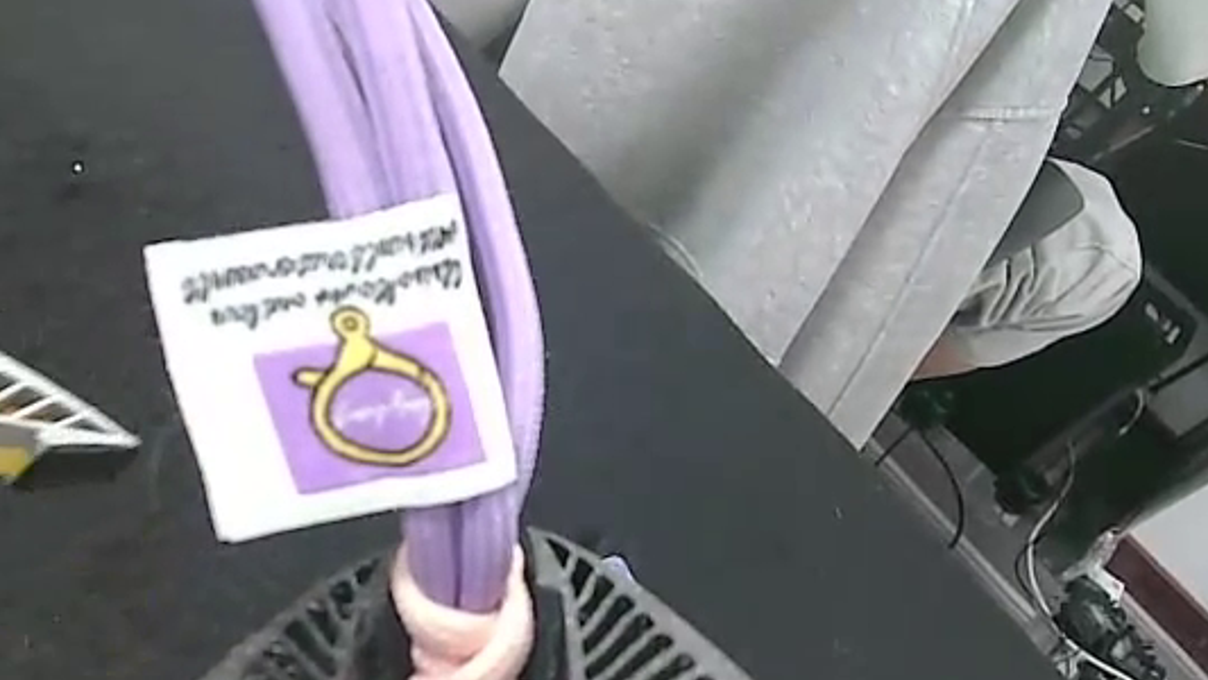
Q: How wide do my fingers need to spread to hold the printed tag @ (327, 343)?
A: 6 cm
B: 3 cm
C: 18 cm
D: 10 cm
A: B: 3 cm
Q: What is the distance between the camera and the printed tag @ (327, 343)?
A: 10 cm
B: 5 cm
A: A: 10 cm
